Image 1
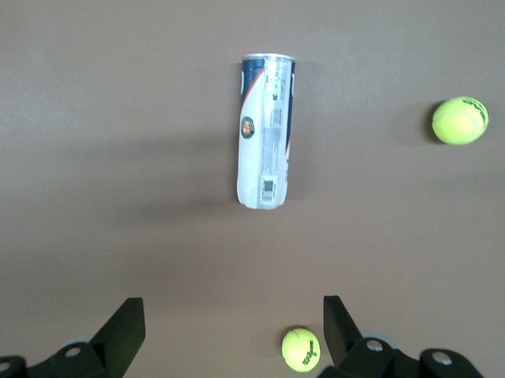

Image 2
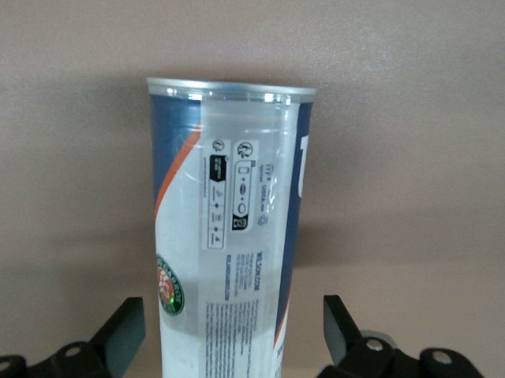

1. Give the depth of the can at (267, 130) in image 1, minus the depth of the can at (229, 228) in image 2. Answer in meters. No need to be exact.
0.29 meters.
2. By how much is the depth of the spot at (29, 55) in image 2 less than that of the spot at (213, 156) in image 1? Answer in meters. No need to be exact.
0.32 meters.
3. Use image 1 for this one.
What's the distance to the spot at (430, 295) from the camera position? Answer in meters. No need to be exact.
Roughly 0.55 meters.
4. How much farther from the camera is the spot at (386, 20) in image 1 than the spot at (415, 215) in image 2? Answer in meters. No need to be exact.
0.24 meters.
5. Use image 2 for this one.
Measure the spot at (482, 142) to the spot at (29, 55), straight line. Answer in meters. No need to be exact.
Roughly 0.27 meters.
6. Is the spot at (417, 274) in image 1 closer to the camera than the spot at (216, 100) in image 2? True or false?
False.
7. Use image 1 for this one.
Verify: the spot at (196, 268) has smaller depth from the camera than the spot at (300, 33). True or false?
False.
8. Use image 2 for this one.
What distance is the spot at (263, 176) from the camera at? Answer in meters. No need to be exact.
Roughly 0.12 meters.
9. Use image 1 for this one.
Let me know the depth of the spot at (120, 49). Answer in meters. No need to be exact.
Roughly 0.45 meters.
